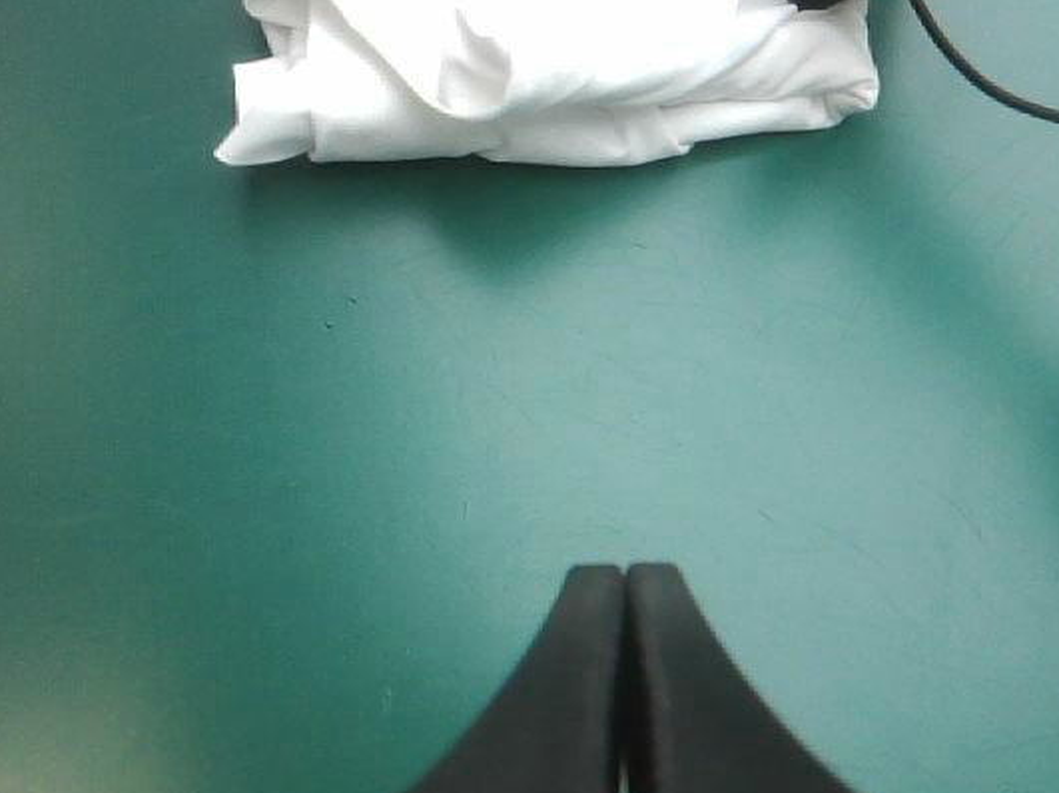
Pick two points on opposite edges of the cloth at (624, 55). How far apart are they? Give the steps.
Actual size ≈ 24.6 cm
Edge pixels: (272, 55), (868, 55)
Apparent size = 868 - 272 = 596 px
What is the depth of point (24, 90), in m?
0.384
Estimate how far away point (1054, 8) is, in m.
0.457
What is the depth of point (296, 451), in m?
0.352
